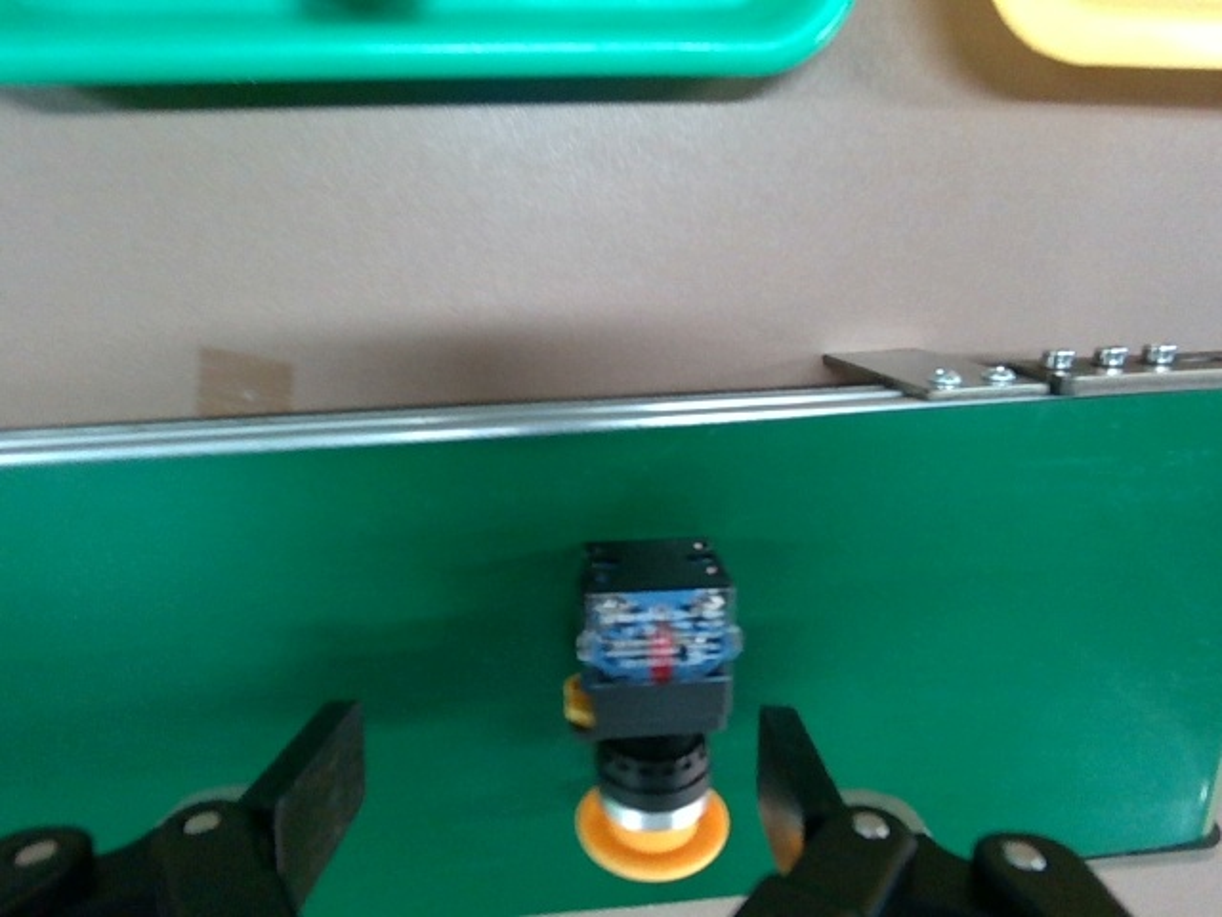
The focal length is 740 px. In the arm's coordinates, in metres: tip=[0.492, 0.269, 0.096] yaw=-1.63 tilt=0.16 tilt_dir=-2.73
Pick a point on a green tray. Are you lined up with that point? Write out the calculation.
Green tray: pixel (52, 39)
Going straight down, the gripper lands at: (566, 717)
Gap right in the image ≈ -0.124 m
Gap up in the image ≈ 0.156 m
Image right, in the arm's axes = (cos(yaw), sin(yaw)) = (cos(-1.63), sin(-1.63)) = (-0.059, -0.998)
Image up, in the arm's axes = (-sin(yaw), cos(yaw)) = (0.998, -0.059)
Move = gap right × image right + gap up × image up = -0.124 × (-0.059, -0.998) + 0.156 × (0.998, -0.059) = (0.163, 0.115) m
Target = tip + move = (0.492, 0.269) + (0.163, 0.115) = (0.655, 0.384) m
Distance to move = √(0.163² + 0.115²) = 0.199 m
Lined up (within 0.02 m)? 0.199 ≥ 0.02, so no
